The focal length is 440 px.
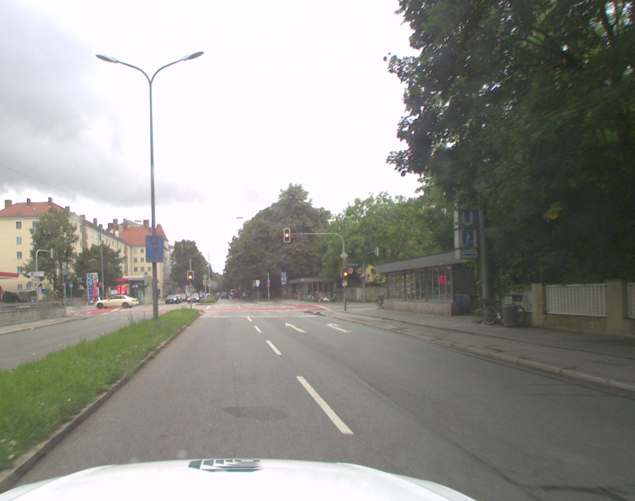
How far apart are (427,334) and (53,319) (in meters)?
22.5

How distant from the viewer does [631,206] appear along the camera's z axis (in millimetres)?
13615

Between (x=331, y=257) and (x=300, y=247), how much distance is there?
2042cm

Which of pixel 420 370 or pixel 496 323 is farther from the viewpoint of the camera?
pixel 496 323

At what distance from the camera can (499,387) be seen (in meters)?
7.62

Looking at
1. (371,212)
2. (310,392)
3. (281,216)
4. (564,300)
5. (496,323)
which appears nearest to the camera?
(310,392)

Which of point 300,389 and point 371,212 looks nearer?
point 300,389

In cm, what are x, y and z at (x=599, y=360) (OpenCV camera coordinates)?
(536, 222, 1002)

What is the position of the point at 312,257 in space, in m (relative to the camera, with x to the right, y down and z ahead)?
(-1.60, 1.16, 73.27)

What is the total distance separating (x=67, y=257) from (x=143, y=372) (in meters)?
63.2

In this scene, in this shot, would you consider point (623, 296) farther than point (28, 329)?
No

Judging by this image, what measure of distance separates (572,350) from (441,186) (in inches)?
216

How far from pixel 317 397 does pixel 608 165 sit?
11.8 meters

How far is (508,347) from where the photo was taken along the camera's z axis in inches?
482

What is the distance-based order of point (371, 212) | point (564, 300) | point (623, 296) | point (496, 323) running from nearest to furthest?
point (623, 296)
point (564, 300)
point (496, 323)
point (371, 212)

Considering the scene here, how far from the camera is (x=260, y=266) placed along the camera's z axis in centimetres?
7080

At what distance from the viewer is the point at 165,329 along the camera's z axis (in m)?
12.8

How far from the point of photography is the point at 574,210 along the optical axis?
14500 millimetres

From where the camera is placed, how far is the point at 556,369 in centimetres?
949

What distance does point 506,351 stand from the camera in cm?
1173

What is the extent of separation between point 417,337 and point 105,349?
414 inches

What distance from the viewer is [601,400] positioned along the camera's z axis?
7.02m

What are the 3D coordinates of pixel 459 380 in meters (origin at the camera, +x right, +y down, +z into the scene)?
(2.33, 2.25, 8.16)
